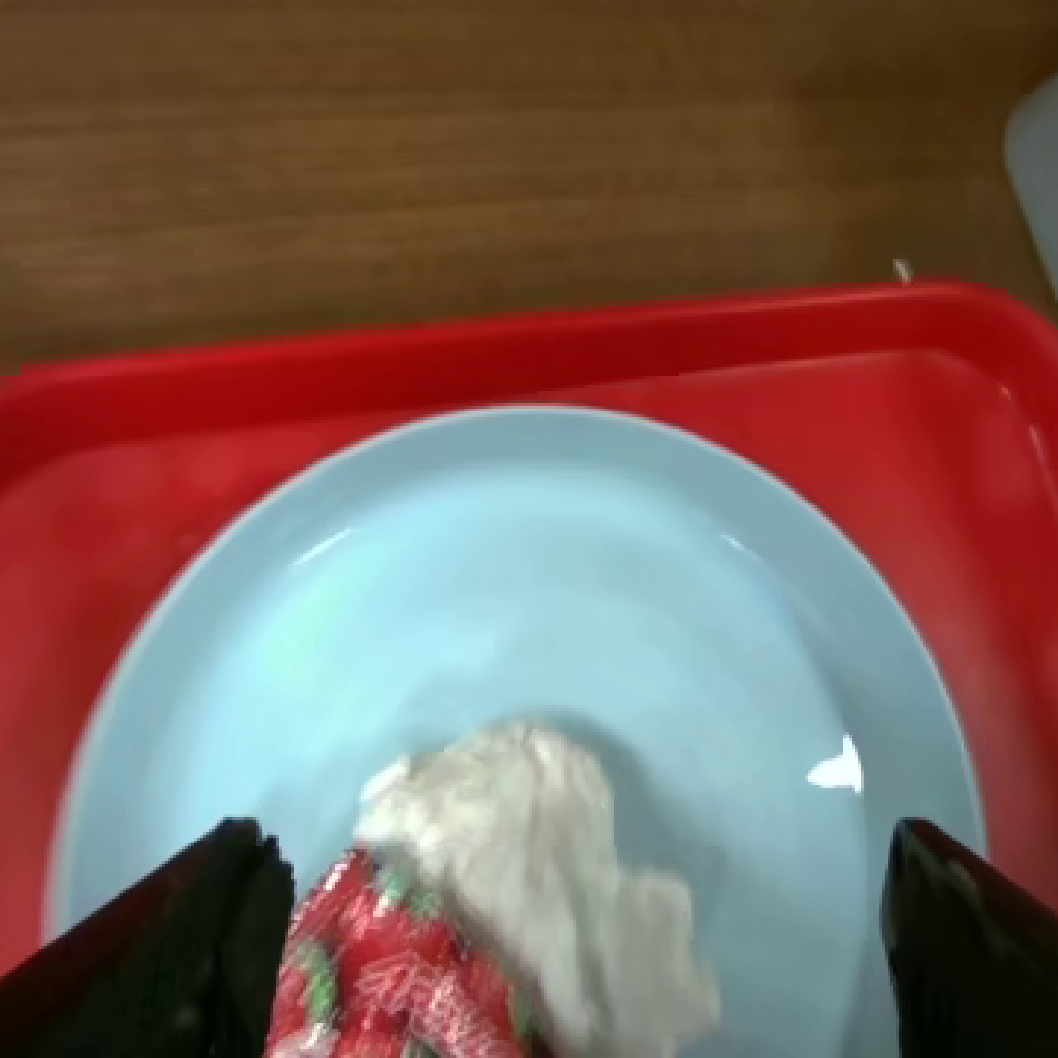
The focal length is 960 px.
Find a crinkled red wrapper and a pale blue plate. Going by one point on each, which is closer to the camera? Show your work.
Crinkled red wrapper: pixel (392, 988), depth: about 16.9 cm
Pale blue plate: pixel (542, 562), depth: about 21.2 cm
Comparison: 16.9 < 21.2
Answer: crinkled red wrapper
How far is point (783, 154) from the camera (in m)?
0.270
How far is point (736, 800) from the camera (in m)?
0.214
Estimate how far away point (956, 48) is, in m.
0.299
